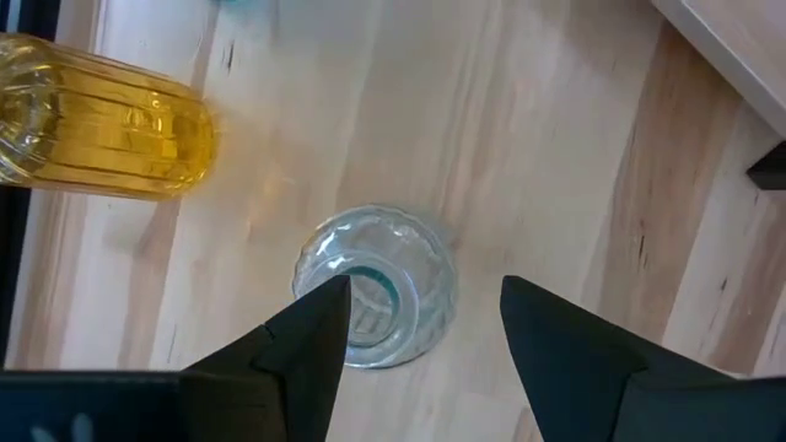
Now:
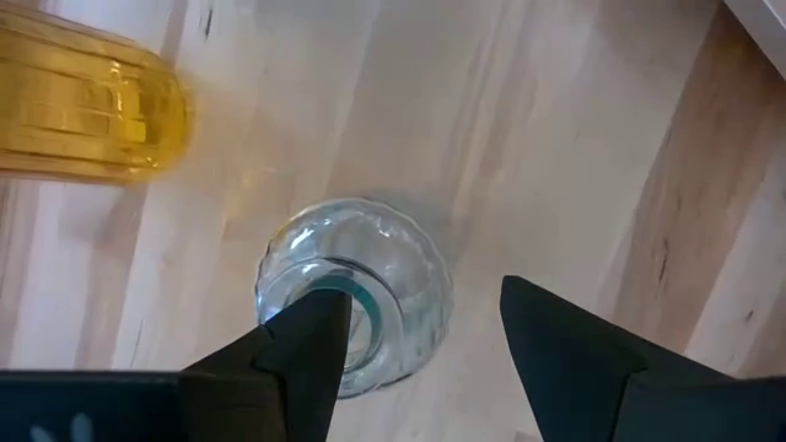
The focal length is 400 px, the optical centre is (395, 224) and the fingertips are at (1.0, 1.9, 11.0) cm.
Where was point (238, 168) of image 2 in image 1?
[260, 179]
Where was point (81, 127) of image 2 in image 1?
[131, 146]
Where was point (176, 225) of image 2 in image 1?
[206, 233]
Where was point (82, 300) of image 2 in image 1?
[124, 305]
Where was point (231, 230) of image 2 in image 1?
[255, 235]
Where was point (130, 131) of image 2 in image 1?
[165, 149]
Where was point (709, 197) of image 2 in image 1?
[677, 177]
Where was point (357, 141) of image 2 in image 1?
[363, 152]
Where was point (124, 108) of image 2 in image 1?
[162, 129]
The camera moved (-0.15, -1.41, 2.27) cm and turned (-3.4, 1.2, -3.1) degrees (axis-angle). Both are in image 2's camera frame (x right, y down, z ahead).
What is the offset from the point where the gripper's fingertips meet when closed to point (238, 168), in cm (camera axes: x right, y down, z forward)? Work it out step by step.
Match in image 1: (260, 179)
Lens distortion: small
Without the rotation = (260, 179) rotated by (3.4, -1.2, 3.1) degrees = (253, 147)
Disparity in y = 147 − 168 = -21 px
Pixels from centre = 147 − 224 = -77 px
Depth = (focal length × move down − pixels from centre × move ahead) ÷ disparity = (400 × (-1.41) − (-77) × 2.27) ÷ (-21) = (-564 − (-174.79)) ÷ (-21) = -389.21 ÷ (-21) = 18.5 cm
Right of the camera = (x − centre x) × depth ÷ focal length = (238 − 395) × 18.5 ÷ 400 = -7.3 cm
Down from the camera = (y − centre y) × depth ÷ focal length = (168 − 224) × 18.5 ÷ 400 = -2.6 cm
From the fingertips = (right, down, depth) − fingertips = (-7.3, -2.6, 18.5) − (1.0, 1.9, 11.0) = (-8.3, -4.5, 7.5) cm
If I closed now, would that point be between the fingertips? no
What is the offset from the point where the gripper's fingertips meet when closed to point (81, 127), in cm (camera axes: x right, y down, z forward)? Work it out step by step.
Match in image 1: (131, 146)
Lens distortion: small
Without the rotation = (131, 146) rotated by (3.4, -1.2, 3.1) degrees = (120, 105)
Disparity in x = 120 − 81 = 39 px
Pixels from centre = 120 − 395 = -275 px
Depth = (focal length × move right − pixels from centre × move ahead) ÷ disparity = (400 × (-0.15) − (-275) × 2.27) ÷ 39 = (-60 − (-624.25)) ÷ 39 = 564.25 ÷ 39 = 14.5 cm
Right of the camera ≈ -11.6 cm
Down from the camera ≈ -3.6 cm
From the fingertips = (right, down, depth) − fingertips = (-11.6, -3.6, 14.5) − (1.0, 1.9, 11.0) = (-12.6, -5.5, 3.5) cm
If I closed now, would that point be between the fingertips? no
